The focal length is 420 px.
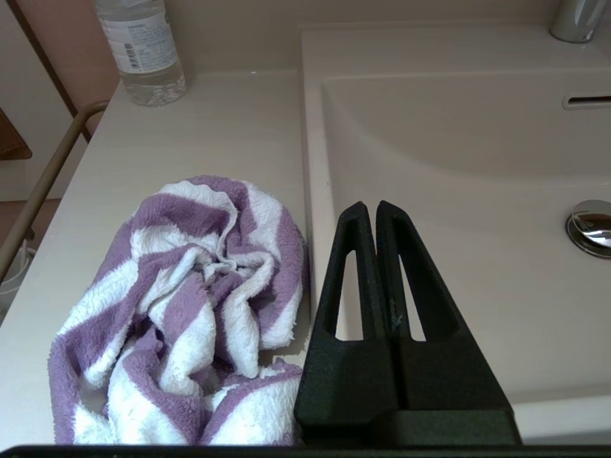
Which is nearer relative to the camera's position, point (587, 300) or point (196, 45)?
point (587, 300)

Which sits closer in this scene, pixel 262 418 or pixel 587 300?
pixel 262 418

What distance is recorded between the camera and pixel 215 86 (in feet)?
1.772

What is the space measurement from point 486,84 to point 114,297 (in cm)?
40.0

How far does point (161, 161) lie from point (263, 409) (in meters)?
0.323

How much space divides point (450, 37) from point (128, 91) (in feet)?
1.253

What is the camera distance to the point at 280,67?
55.1 cm

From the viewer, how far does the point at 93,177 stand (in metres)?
0.429

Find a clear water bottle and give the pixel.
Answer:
(140, 48)

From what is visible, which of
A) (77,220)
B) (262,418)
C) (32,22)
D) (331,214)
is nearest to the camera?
(262,418)

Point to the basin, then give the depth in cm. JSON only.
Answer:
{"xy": [500, 165], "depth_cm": 46.0}

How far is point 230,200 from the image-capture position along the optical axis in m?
0.320

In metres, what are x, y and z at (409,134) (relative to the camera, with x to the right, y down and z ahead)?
(0.116, -0.105, 0.455)

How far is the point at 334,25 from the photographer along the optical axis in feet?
1.649

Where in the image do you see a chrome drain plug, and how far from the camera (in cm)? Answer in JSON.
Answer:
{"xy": [602, 226], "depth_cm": 39.5}

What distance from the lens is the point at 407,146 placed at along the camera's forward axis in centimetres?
46.1

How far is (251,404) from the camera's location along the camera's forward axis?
0.195m

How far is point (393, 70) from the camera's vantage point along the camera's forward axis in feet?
1.416

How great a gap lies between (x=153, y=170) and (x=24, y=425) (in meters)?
0.249

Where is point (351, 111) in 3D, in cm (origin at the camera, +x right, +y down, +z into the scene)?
(5.0, -12.6, 44.2)
